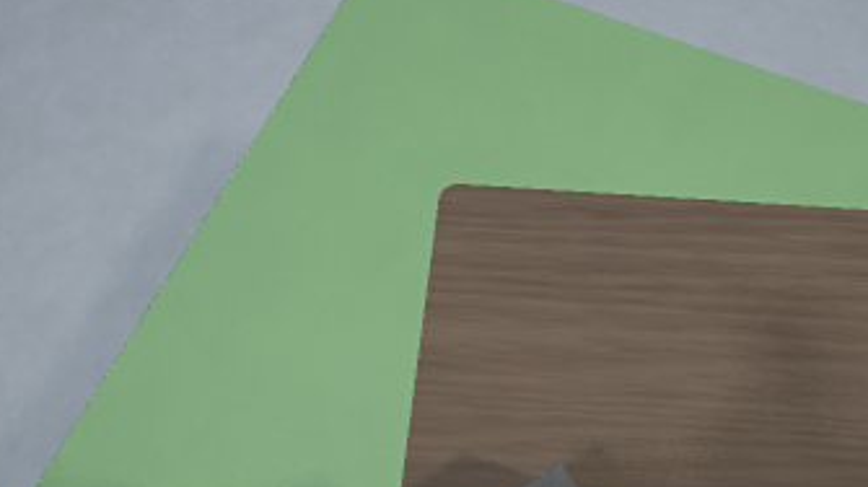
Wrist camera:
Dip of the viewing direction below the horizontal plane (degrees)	65°
